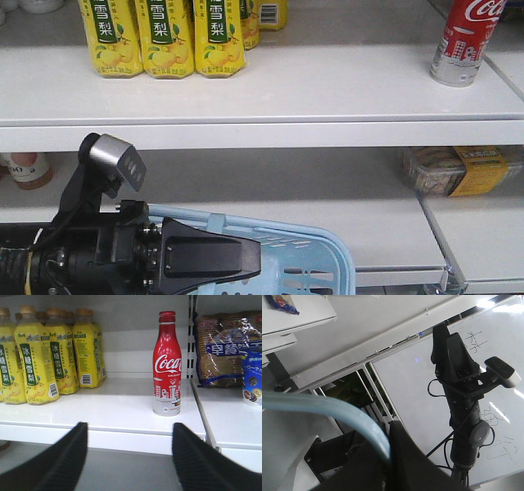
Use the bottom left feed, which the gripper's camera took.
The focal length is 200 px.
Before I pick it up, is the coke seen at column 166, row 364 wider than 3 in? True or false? False
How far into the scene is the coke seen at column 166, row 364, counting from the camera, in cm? ~35.0 cm
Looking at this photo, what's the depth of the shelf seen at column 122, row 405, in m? ~0.423 m
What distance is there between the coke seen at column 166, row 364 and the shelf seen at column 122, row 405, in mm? ~133 mm
